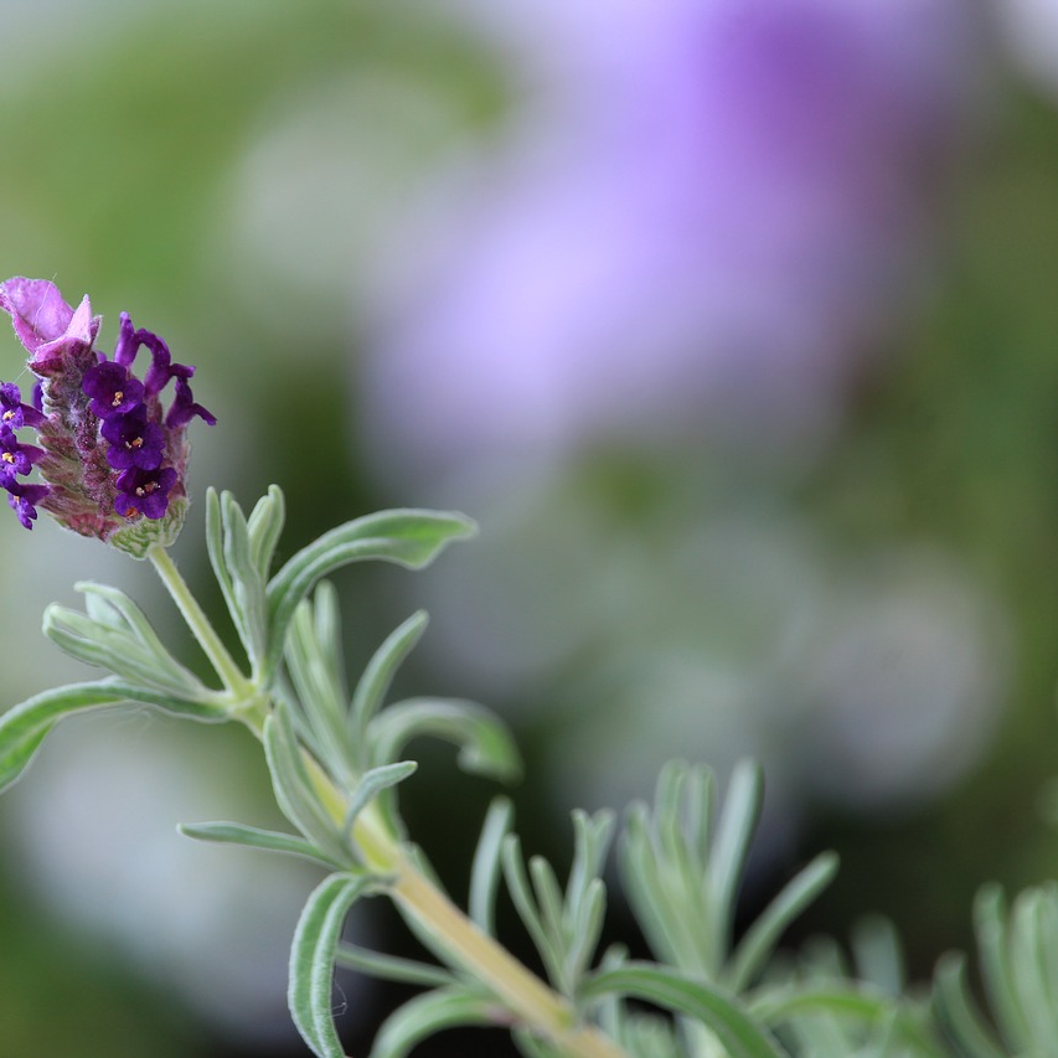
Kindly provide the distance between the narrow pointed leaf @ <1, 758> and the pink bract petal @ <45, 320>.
Approximately 4.4 cm.

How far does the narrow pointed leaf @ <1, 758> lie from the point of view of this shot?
21.4 cm from the camera.

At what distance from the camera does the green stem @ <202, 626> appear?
That's 21.6 cm.

